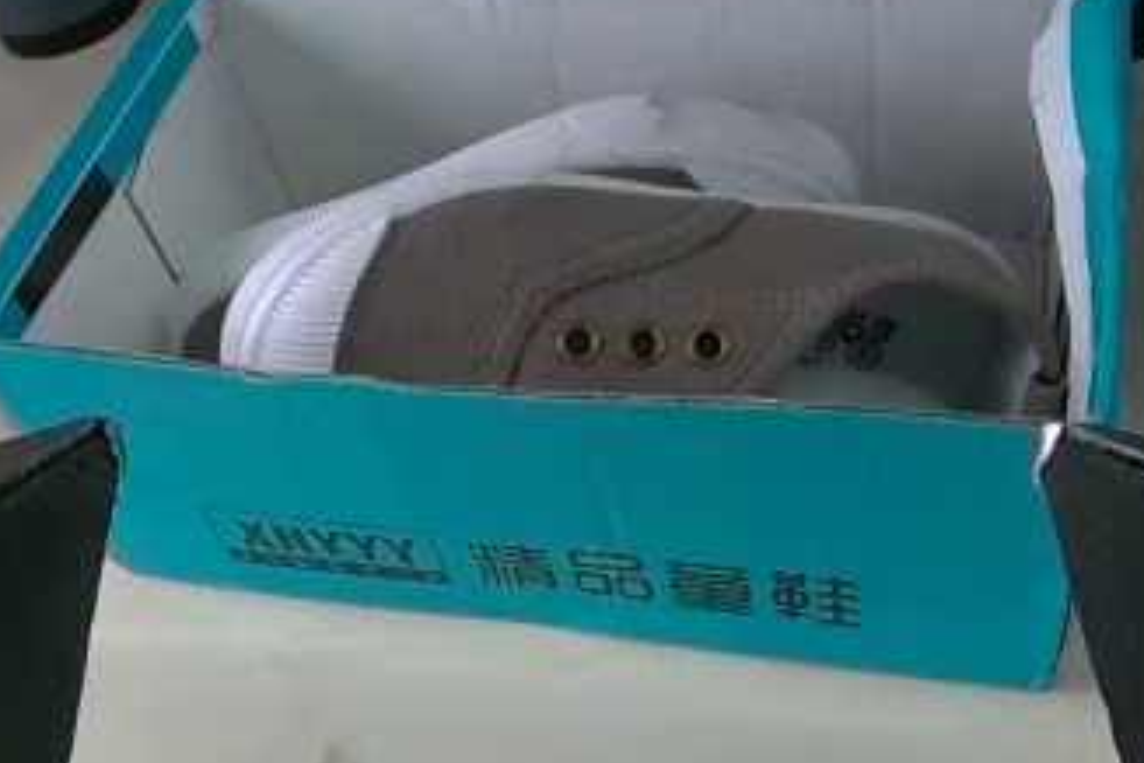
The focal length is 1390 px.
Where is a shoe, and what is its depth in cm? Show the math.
Location: (551, 285)
Opposite edges: (254, 268), (1036, 308)
Apparent size = √((1036 - 254)² + (308 - 268)²) = 783 px
Real size ≈ 15.8 cm
Distance = focal length · real size / apparent size = 1390 · 15.8 / 783 = 28.0 cm
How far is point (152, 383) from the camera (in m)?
0.28
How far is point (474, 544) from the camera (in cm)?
29.1
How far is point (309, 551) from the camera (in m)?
0.31
